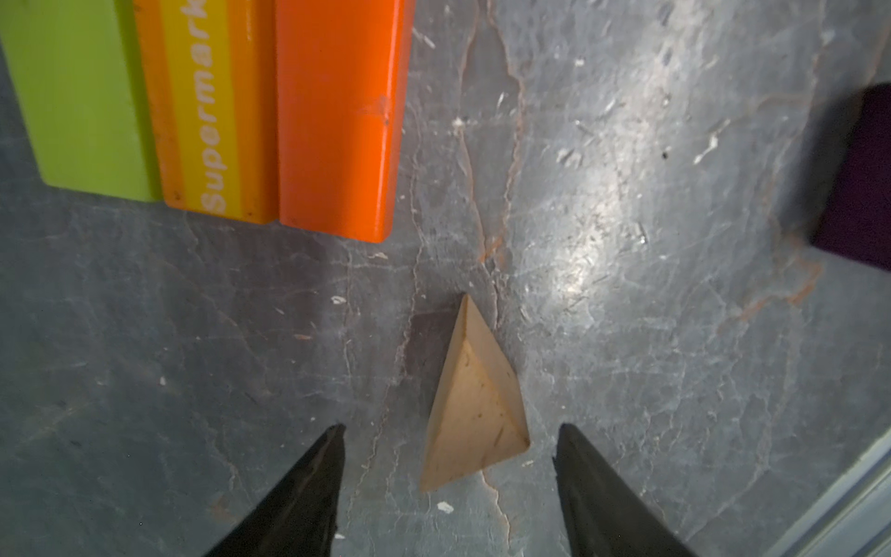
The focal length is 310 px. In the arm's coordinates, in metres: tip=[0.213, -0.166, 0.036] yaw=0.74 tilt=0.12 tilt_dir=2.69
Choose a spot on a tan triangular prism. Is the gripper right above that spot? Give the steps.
Tan triangular prism: at (478, 432)
Where the gripper would land: (449, 445)
Error right in the image: about 0.009 m
Error up in the image: about 0.007 m
Image right, in the arm's axes = (cos(yaw), sin(yaw)) = (cos(0.74), sin(0.74)) = (0.738, 0.674)
Image up, in the arm's axes = (-sin(yaw), cos(yaw)) = (-0.674, 0.738)
Move = error right * image right + error up * image up = 0.009 * (0.738, 0.674) + 0.007 * (-0.674, 0.738) = (0.002, 0.011) m
New position = tip + move = (0.213, -0.166) + (0.002, 0.011) = (0.215, -0.155) m
Distance to move = sqrt(0.002^2 + 0.011^2) = 0.011 m
Lined up (within 0.02 m)? 0.011 < 0.02, so yes
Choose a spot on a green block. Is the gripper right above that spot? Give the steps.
Green block: at (97, 163)
Where the gripper would land: (449, 445)
Error right in the image: about -0.095 m
Error up in the image: about 0.076 m
Image right, in the arm's axes = (cos(yaw), sin(yaw)) = (cos(0.74), sin(0.74)) = (0.738, 0.674)
Image up, in the arm's axes = (-sin(yaw), cos(yaw)) = (-0.674, 0.738)
Move = error right * image right + error up * image up = -0.095 * (0.738, 0.674) + 0.076 * (-0.674, 0.738) = (-0.121, -0.008) m
New position = tip + move = (0.213, -0.166) + (-0.121, -0.008) = (0.092, -0.174) m
Distance to move = sqrt((-0.121)^2 + (-0.008)^2) = 0.121 m
Lined up (within 0.02 m)? 0.121 >= 0.02, so no
